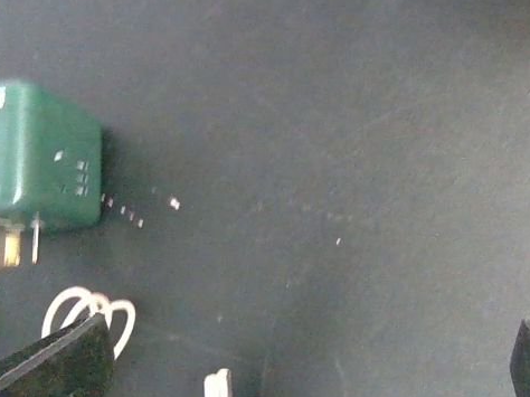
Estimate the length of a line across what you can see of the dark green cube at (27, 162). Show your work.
Actual size ~ 6.2 cm
Edge pixels: (27, 82), (27, 225)
Size in pixels = 225 - 82 = 143 px
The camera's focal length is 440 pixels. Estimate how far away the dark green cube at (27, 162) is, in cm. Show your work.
Distance from the camera = focal length * actual size / size in pixels = 440 * 6.2 / 143 = 19.1 cm
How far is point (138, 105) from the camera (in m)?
0.237
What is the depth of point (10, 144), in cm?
17.9
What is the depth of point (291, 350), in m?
0.198
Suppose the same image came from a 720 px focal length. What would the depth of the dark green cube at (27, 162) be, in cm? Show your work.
Distance from the camera = focal length * actual size / size in pixels = 720 * 6.2 / 143 = 31.2 cm
